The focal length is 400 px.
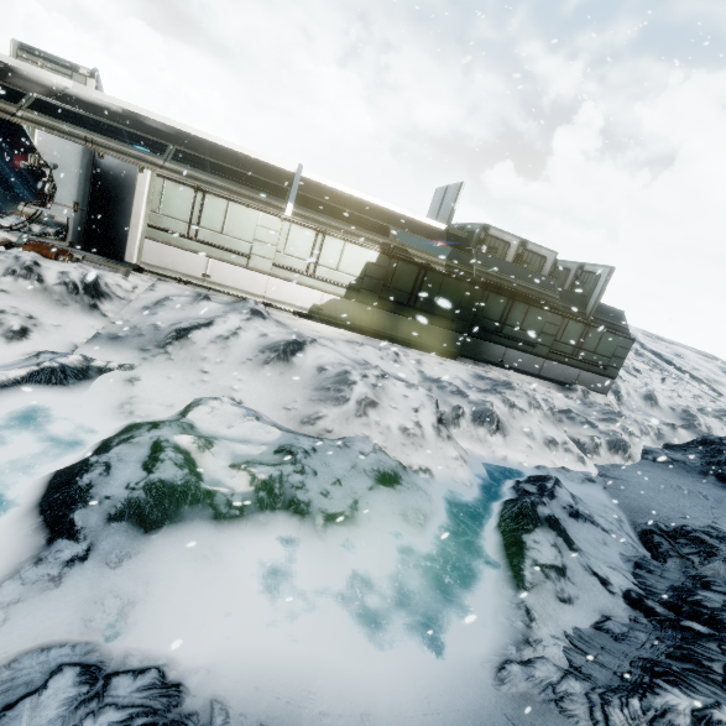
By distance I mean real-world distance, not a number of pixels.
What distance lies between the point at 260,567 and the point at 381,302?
32.8 ft

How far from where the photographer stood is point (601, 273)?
15.4 meters

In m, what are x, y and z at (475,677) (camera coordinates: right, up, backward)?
(1.17, -3.25, -4.07)

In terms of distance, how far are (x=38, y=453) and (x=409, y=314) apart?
35.2ft

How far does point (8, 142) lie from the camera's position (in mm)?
18373

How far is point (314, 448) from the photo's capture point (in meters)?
6.88

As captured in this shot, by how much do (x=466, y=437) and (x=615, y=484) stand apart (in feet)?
13.6

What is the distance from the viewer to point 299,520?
5357mm

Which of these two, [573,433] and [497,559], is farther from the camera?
[573,433]

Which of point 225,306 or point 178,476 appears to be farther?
point 225,306

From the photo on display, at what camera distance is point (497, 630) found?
4.77 metres

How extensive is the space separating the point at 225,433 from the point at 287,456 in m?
1.21

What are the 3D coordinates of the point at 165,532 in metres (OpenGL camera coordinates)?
(-2.22, -1.90, -4.49)

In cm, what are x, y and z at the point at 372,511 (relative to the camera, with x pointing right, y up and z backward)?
(16, -228, -607)

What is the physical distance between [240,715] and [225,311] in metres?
8.63

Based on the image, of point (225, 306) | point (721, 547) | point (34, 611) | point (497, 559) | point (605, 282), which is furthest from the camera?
point (605, 282)

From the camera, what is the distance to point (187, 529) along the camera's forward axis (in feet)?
15.2

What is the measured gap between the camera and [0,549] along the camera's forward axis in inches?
154

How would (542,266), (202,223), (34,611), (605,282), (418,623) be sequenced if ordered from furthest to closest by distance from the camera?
(542,266)
(605,282)
(202,223)
(418,623)
(34,611)

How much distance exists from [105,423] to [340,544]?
411 cm

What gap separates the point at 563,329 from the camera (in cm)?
1509

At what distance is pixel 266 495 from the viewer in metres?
5.39

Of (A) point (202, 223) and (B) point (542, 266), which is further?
(B) point (542, 266)
